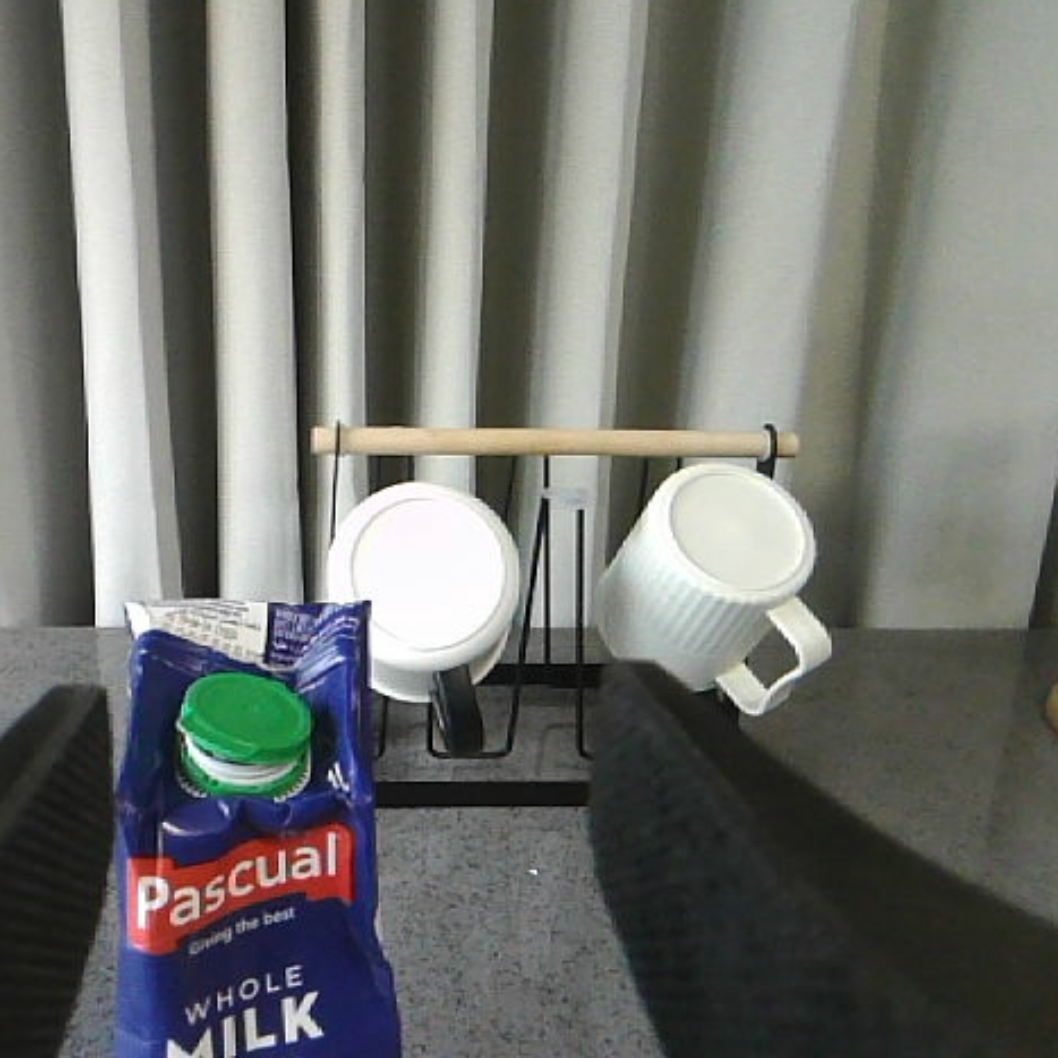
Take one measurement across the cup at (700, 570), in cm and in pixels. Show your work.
True size ≈ 9.1 cm
Opposite edges: (625, 539), (819, 621)
Size in pixels = √((819 - 625)² + (621 - 539)²) = 211 px
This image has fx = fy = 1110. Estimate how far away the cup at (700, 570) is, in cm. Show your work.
Depth = focal length × true size / size in pixels = 1110 × 9.1 / 211 = 47.9 cm
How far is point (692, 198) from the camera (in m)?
0.687
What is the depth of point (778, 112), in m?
0.639
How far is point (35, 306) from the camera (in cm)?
69.3
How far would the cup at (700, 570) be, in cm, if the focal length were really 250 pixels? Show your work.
Depth = focal length × true size / size in pixels = 250 × 9.1 / 211 = 10.8 cm
